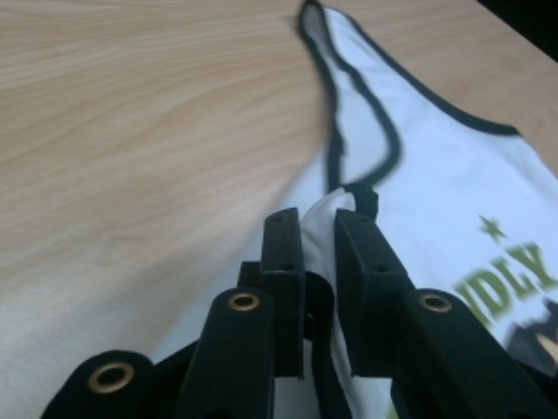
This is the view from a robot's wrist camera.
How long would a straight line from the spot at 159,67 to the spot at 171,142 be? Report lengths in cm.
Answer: Around 6.0 centimetres
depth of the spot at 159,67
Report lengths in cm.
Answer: Around 22.6 centimetres
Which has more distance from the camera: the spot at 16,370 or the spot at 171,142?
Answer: The spot at 171,142
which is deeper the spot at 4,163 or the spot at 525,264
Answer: The spot at 525,264
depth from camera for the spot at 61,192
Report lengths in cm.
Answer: Around 16.4 centimetres
